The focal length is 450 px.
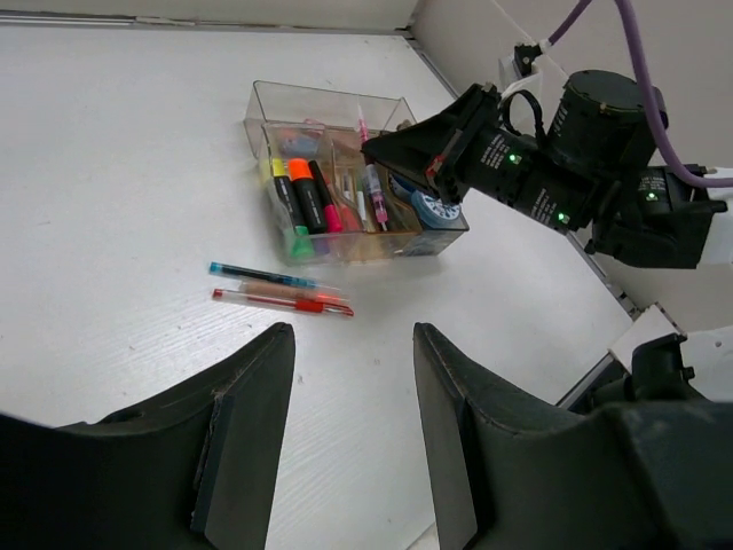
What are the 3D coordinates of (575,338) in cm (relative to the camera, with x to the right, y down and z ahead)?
(29.9, 8.3, 64.8)

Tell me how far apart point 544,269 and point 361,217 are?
0.32 meters

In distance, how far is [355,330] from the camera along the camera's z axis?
1.625 ft

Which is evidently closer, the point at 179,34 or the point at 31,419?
the point at 31,419

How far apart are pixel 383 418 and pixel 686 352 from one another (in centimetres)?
33.0

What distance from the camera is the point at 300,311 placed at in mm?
478

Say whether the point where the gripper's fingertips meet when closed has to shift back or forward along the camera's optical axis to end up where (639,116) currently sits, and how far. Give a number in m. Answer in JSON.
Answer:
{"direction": "forward", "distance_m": 0.156}

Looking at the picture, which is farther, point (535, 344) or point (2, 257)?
point (535, 344)

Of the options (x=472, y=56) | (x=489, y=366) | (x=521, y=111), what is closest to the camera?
(x=521, y=111)

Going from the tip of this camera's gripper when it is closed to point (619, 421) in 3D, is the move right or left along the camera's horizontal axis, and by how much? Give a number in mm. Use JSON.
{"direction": "right", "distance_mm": 25}

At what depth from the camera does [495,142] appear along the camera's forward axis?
38.2cm

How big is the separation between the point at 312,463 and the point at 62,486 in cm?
39.0

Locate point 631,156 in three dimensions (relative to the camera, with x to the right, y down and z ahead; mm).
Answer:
(193, -92, 327)

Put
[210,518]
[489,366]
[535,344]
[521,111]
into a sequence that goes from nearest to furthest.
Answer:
[210,518] < [521,111] < [489,366] < [535,344]

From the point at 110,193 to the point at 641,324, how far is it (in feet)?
2.54

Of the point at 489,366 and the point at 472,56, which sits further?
the point at 472,56

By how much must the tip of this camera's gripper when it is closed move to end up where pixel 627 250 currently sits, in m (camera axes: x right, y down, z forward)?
(0.212, -0.041, 0.206)

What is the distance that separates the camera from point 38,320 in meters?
0.37

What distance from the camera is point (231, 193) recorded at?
518 millimetres

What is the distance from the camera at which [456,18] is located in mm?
868

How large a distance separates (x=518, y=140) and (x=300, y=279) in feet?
0.85

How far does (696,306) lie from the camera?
72.3 cm

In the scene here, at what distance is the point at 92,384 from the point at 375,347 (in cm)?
26.7

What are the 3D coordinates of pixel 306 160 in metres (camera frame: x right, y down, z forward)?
(-0.081, -0.153, 0.570)

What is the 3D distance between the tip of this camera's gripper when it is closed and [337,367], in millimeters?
322

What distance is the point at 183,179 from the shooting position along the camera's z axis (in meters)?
0.50

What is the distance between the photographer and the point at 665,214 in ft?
1.09
